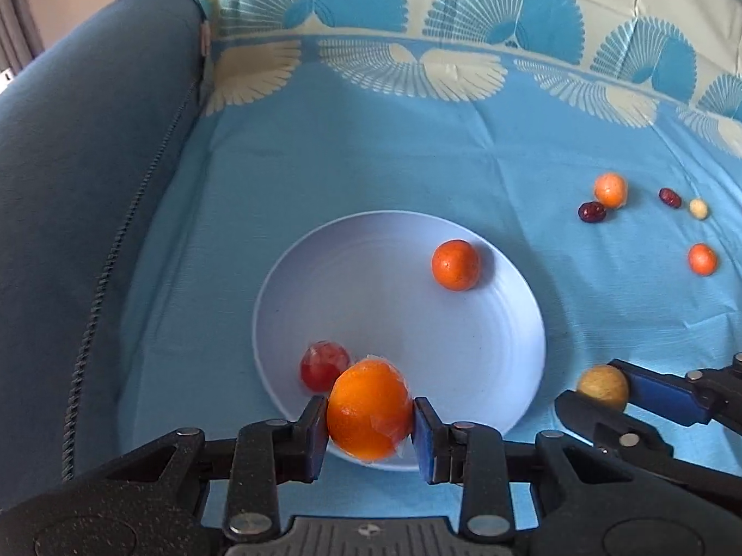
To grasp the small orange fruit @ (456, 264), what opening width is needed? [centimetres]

I'd put it at 3.8 cm.

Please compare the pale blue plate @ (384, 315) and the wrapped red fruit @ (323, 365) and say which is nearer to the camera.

The nearer one is the wrapped red fruit.

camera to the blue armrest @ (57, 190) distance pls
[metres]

Close to 0.204 m.

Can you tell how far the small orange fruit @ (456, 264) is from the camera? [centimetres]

Depth: 28.3 cm.

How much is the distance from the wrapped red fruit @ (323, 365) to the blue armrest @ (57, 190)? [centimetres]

It comes to 21.8 cm.

